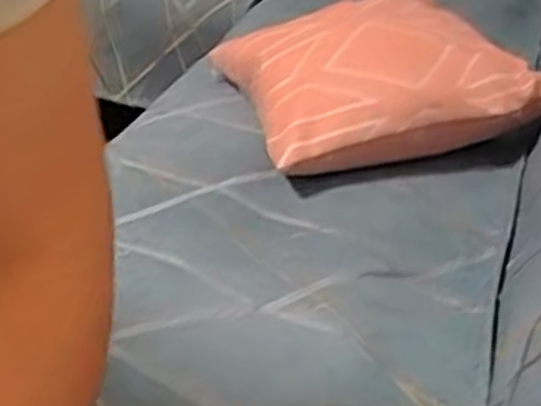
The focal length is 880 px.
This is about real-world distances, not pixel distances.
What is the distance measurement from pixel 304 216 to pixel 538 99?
1.140ft

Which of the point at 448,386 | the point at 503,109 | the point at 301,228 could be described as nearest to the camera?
the point at 448,386

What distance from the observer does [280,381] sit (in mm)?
807

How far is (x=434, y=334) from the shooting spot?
0.858 metres

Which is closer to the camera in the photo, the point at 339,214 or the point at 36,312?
the point at 36,312

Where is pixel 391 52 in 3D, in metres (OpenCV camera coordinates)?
(0.161, -0.200, 1.157)

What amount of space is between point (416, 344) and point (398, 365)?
43 millimetres

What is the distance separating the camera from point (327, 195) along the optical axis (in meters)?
1.066

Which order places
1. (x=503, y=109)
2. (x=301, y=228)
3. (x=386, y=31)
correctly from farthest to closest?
1. (x=386, y=31)
2. (x=503, y=109)
3. (x=301, y=228)

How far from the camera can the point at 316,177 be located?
1.098 m

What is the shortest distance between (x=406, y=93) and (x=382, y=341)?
324 millimetres

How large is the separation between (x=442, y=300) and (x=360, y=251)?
0.364 ft

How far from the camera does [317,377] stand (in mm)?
804

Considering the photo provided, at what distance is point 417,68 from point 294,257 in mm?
334

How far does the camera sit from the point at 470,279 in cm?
91.2

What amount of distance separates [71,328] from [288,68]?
830 millimetres

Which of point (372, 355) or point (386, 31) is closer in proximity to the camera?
point (372, 355)

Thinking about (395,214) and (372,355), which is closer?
(372,355)

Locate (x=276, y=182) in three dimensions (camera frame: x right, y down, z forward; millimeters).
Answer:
(8, -25, 1081)

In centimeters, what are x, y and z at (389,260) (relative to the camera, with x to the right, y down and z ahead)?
(13.1, 6.3, 95.2)

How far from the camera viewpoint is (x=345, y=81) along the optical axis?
1.102 metres

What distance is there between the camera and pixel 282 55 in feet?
3.909

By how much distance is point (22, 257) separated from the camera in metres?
0.360
